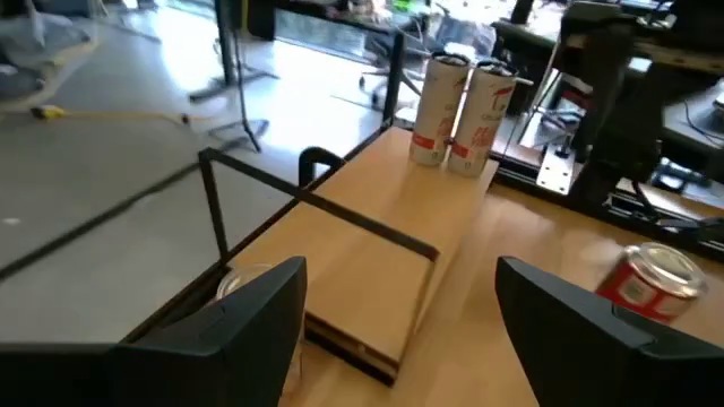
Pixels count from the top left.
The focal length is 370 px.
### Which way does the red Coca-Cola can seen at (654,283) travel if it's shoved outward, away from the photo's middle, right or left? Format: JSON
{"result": "right"}

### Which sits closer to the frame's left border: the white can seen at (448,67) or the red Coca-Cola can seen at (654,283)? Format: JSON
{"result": "the white can"}

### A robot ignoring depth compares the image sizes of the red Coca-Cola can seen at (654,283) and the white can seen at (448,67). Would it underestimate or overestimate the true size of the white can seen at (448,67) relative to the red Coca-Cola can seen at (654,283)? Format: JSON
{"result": "underestimate"}

